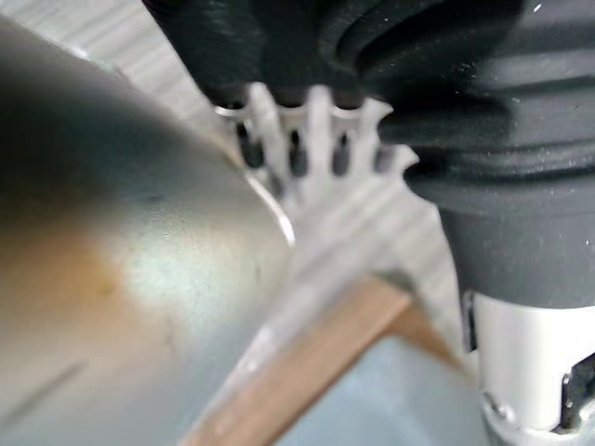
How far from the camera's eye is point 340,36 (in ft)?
0.22

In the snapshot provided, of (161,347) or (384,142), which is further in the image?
(384,142)

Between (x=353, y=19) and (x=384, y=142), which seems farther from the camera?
(x=384, y=142)

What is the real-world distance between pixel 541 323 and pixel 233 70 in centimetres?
11.4

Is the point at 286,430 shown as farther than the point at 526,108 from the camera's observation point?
Yes

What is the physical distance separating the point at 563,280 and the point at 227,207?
0.260 ft

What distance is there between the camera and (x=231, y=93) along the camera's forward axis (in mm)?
107

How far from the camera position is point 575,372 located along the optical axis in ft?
0.25

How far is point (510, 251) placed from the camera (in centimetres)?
6.7

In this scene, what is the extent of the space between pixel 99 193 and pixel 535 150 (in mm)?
80

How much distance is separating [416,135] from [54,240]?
0.07 m

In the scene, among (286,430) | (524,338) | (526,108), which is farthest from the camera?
(286,430)

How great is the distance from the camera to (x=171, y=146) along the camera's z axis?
64mm

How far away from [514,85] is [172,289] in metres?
0.07

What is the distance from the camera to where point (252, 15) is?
7.4cm

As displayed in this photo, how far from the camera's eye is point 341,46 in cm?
7.0

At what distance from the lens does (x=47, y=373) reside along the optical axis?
1.61 inches

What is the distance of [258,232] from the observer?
0.235 ft

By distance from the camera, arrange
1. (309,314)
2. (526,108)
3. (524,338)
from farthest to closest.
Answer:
1. (309,314)
2. (524,338)
3. (526,108)

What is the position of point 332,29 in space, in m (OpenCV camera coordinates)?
(0.006, -0.048, 0.067)

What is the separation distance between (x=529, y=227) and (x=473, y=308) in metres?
0.04

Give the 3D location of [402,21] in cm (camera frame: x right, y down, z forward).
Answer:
(1.9, -4.1, 5.5)

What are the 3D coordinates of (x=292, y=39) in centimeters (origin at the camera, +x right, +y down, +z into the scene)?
(-0.4, -5.2, 7.7)
